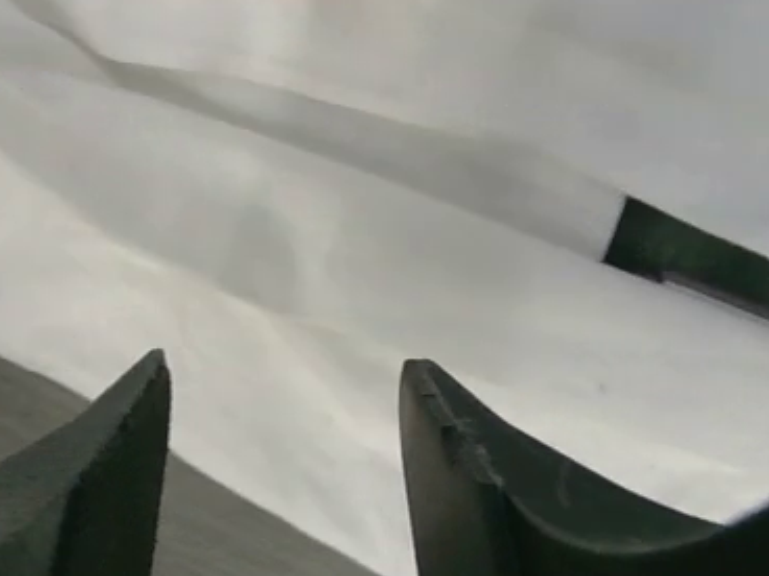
The range from the camera to the white cloth seen at 239,57 is 19cm.
From the hand's current position, the white cloth seen at 239,57 is to the left.
